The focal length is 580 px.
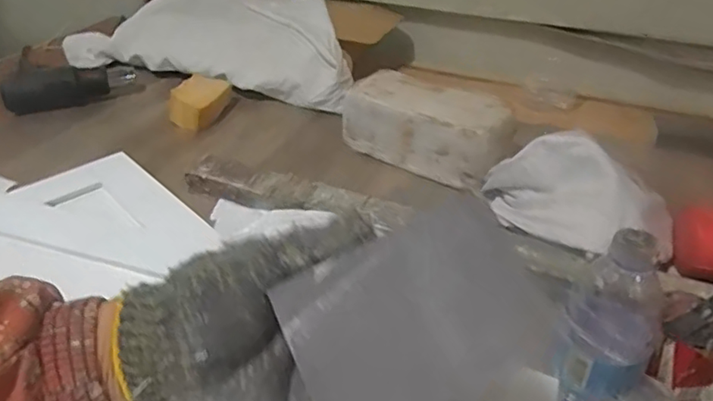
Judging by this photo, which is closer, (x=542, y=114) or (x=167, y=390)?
(x=167, y=390)

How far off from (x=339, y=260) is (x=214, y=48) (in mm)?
1008

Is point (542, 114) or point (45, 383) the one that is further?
point (542, 114)

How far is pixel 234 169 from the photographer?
0.799 metres

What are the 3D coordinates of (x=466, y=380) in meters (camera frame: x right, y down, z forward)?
(0.041, 0.068, 0.233)

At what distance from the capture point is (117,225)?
51.9 centimetres

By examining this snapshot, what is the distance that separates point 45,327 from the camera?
0.836 feet

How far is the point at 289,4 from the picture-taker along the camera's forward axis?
1201 mm

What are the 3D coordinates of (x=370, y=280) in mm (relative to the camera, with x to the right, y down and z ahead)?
(5, 32, 242)

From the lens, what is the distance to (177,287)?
0.253 m

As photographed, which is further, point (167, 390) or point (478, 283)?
point (167, 390)

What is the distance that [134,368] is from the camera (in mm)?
255

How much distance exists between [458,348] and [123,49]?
1174mm

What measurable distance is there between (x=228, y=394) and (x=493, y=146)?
0.609 metres

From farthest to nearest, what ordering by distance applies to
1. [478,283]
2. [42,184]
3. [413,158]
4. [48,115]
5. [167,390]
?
[48,115]
[413,158]
[42,184]
[167,390]
[478,283]

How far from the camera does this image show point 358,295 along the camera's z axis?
241 millimetres

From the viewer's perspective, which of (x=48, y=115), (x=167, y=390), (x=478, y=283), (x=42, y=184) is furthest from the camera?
(x=48, y=115)

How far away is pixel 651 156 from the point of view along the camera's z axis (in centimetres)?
94.8

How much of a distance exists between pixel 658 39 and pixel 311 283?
42.91 inches

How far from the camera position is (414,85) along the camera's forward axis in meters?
0.914

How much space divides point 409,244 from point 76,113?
0.943 metres

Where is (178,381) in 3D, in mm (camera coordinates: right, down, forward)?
(-81, 82, 261)

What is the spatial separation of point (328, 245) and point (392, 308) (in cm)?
3.6
